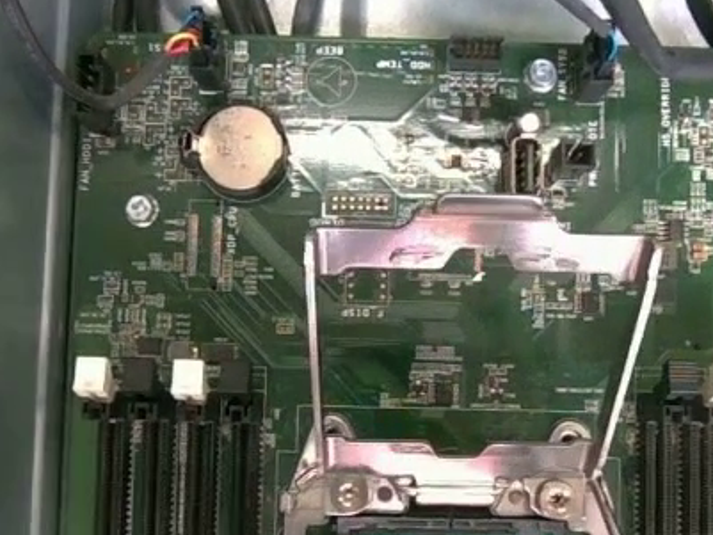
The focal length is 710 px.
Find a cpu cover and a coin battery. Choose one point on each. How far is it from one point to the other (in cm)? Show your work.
Cpu cover: at (480, 231), depth ≈ 11.8 cm
Coin battery: at (242, 148), depth ≈ 16.3 cm
Difference in the image plane ≈ 5.6 cm
Depth difference = 16.3 - 11.8 = 4.5 cm
Distance = sqrt(difference in the image plane^2 + depth difference^2) = sqrt(5.6^2 + 4.5^2) = 7.2 cm
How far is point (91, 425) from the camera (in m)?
0.162
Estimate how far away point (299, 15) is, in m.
0.186
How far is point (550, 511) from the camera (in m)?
0.157
